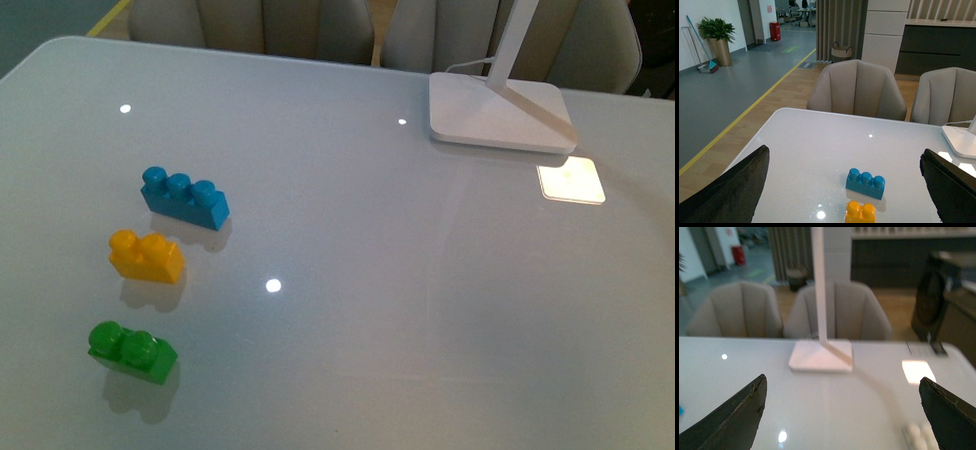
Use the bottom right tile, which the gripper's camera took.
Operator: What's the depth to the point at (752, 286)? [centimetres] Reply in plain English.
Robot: The point at (752, 286) is at a depth of 90.7 centimetres.
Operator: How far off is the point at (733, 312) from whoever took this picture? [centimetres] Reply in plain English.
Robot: The z-distance from the camera to the point at (733, 312) is 97.5 centimetres.
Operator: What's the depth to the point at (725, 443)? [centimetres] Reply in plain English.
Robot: The point at (725, 443) sits 6.6 centimetres from the camera.
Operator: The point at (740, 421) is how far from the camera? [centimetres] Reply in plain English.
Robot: The point at (740, 421) has a depth from the camera of 7.4 centimetres.
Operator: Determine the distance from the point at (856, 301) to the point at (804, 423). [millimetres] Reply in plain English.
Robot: distance from the point at (856, 301) to the point at (804, 423) is roughly 627 millimetres
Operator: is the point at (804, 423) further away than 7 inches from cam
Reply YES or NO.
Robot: YES
